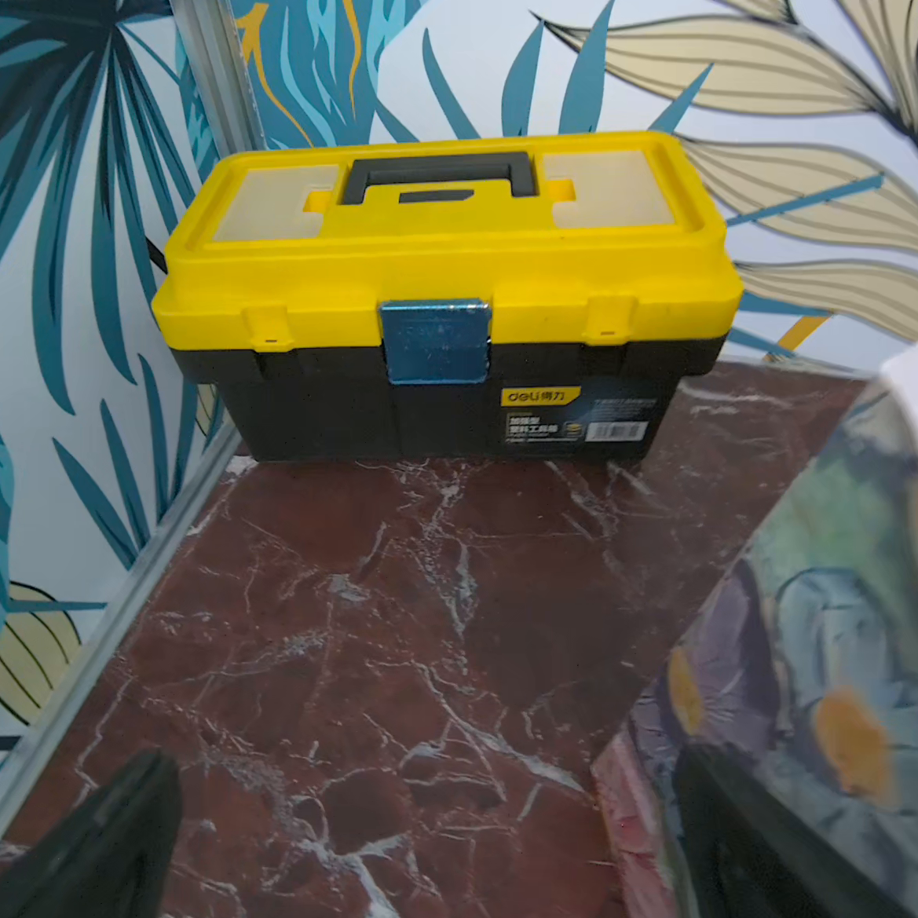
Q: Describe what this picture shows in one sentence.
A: A closed yellow-and-black toolbox sits on a reddish-brown marbled surface against walls with a leafy pattern, with a flower-patterned item at the right and blurry dark gripper fingers at the bottom.
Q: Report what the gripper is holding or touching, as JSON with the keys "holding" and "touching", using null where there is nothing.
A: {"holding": null, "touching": null}
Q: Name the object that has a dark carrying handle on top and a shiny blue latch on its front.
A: A toolbox
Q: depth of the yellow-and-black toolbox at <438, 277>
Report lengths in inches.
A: From the viewpoint of this photo, the yellow-and-black toolbox at <438, 277> is 12.1 inches away.
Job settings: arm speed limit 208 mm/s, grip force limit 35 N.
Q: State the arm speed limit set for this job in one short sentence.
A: The arm speed limit is 208 mm/s.
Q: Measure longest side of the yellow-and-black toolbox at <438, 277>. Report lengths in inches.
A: Based on the photo, the length of the yellow-and-black toolbox at <438, 277> is estimated at 13.7 inches.
